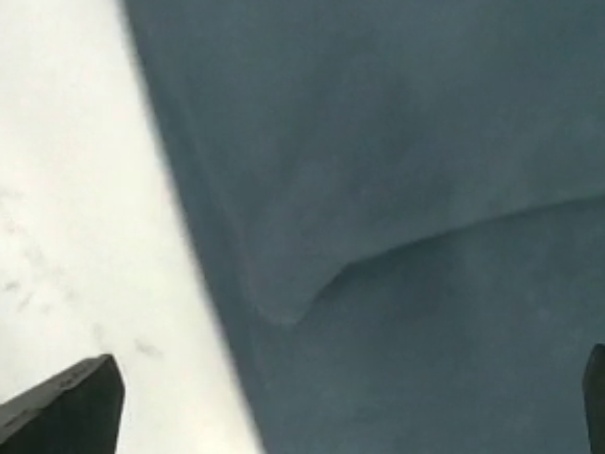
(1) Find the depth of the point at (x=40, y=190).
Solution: approximately 24.2 cm
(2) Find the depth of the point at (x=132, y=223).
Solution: approximately 23.6 cm
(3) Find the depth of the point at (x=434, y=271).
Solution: approximately 21.6 cm
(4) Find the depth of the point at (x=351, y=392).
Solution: approximately 22.3 cm
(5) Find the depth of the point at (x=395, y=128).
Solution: approximately 21.7 cm
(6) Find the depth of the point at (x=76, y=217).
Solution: approximately 24.0 cm
